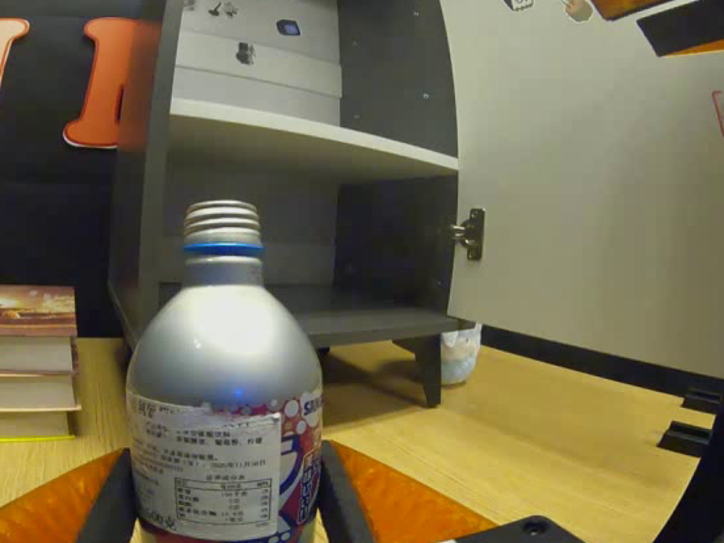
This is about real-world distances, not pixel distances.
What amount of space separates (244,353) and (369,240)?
0.54m

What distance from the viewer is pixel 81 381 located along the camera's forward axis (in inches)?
17.17

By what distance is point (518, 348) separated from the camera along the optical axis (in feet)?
2.80

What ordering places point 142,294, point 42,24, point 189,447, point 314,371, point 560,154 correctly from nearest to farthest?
1. point 189,447
2. point 314,371
3. point 142,294
4. point 560,154
5. point 42,24

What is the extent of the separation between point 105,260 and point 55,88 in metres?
0.37

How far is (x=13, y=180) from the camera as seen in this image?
0.50 meters

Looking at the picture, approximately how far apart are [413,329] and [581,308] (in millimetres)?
181

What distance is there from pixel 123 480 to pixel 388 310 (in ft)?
1.39

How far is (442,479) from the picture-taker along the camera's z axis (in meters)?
0.36

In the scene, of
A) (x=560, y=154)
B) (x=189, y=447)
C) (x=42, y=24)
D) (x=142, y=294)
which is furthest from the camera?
(x=42, y=24)

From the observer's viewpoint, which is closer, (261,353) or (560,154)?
(261,353)

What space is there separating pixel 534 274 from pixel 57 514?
0.43 metres

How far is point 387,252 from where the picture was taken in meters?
0.60

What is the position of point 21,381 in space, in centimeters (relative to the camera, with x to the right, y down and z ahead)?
(-28.5, 11.6, 26.3)

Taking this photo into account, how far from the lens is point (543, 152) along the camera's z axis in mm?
400

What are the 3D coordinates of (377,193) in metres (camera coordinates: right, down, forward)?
(0.026, -0.129, 0.617)

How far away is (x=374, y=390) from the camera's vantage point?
1.883ft

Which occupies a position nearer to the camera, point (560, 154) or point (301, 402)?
point (301, 402)

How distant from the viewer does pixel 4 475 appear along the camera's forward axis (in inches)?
8.30

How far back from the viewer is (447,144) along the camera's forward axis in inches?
20.12

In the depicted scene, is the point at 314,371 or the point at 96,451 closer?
the point at 314,371

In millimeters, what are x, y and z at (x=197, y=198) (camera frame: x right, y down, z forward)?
(-231, -120, 555)

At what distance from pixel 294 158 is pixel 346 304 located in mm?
213
